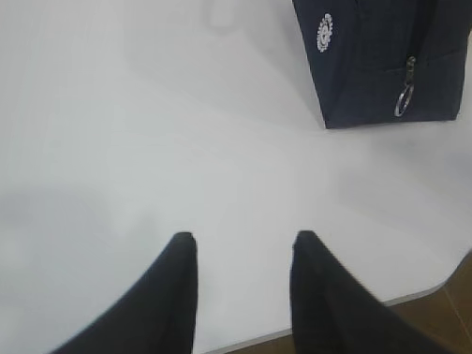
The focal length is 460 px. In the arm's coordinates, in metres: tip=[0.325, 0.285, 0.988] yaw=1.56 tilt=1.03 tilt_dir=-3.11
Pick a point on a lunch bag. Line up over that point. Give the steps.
Lunch bag: pixel (384, 19)
Where the gripper would land: below the picture
Error right in the picture ≈ 0.102 m
Error up in the picture ≈ 0.248 m
Picture right, in the arm's axes = (cos(yaw), sin(yaw)) = (cos(1.56), sin(1.56)) = (0.011, 1.000)
Picture up, in the arm's axes = (-sin(yaw), cos(yaw)) = (-1.000, 0.011)
Move = error right * picture right + error up * picture up = 0.102 * (0.011, 1.000) + 0.248 * (-1.000, 0.011) = (-0.247, 0.105) m
Target = tip + move = (0.325, 0.285) + (-0.247, 0.105) = (0.078, 0.390) m
Distance to move = sqrt((-0.247)^2 + 0.105^2) = 0.268 m
Already lined up (within 0.02 m)? 0.268 >= 0.02, so no
